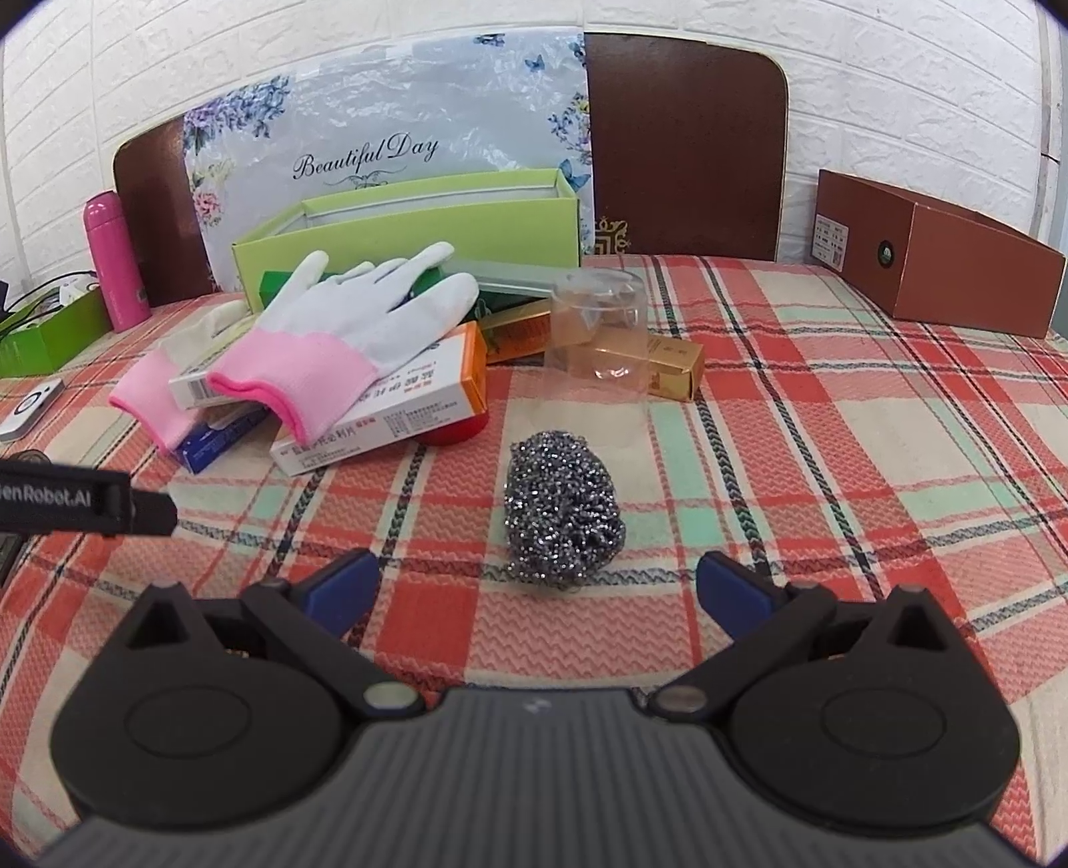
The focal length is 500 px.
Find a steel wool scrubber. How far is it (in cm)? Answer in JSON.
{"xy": [561, 508], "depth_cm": 17.1}
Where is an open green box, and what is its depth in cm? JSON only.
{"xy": [414, 224], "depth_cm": 33.2}
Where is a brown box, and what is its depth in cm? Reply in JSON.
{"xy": [935, 261], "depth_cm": 31.1}
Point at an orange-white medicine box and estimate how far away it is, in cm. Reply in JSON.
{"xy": [408, 408], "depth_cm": 22.1}
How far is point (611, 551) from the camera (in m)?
0.17
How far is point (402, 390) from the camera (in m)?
0.23
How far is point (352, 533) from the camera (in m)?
0.21
